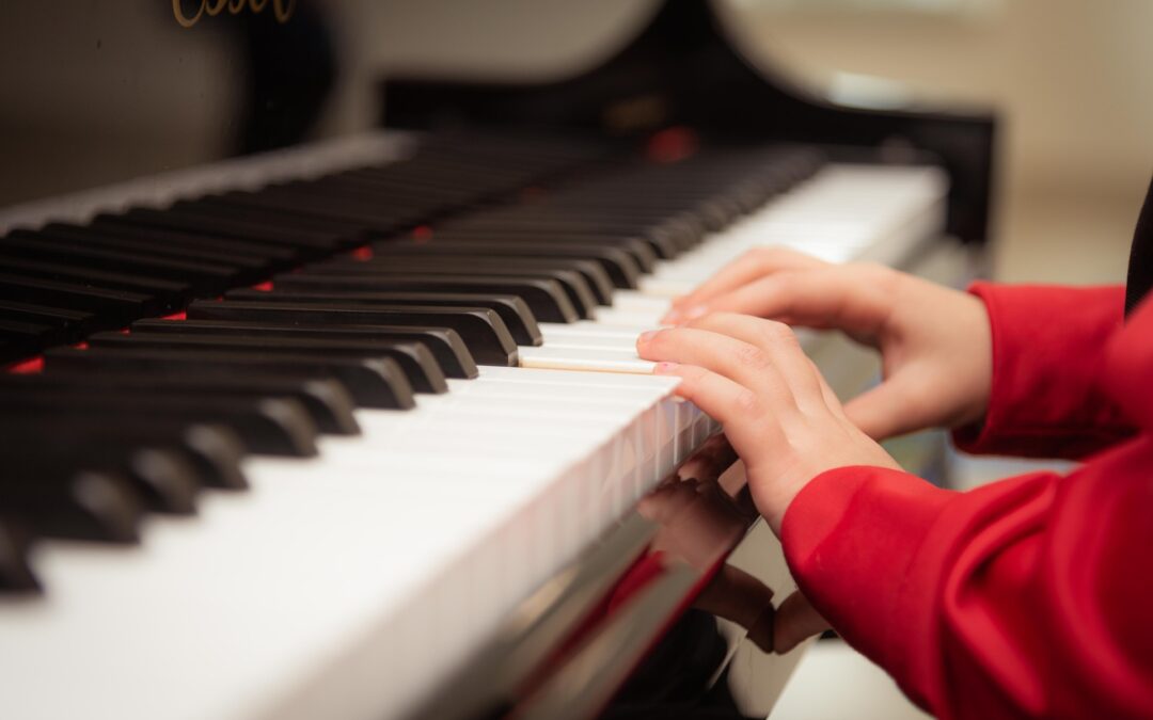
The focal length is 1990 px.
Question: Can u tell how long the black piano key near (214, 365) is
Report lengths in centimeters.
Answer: 9.2 cm.

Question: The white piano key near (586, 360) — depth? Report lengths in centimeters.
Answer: Somewhere near 55.0 cm.

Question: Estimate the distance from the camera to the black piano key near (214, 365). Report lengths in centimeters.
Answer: The black piano key near (214, 365) sits about 49.7 cm away.

